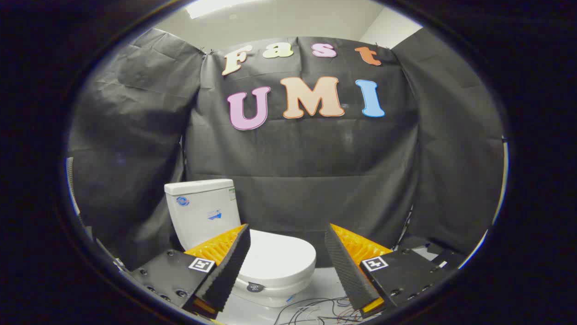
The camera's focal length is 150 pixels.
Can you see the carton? no
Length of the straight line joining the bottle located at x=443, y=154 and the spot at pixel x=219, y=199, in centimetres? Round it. not in view
Give me the range from the camera to the spot at pixel x=313, y=75. Measure in centimetres. Round it. 75
What distance is the cistern from the camera at, in centimetres? Round it. 51
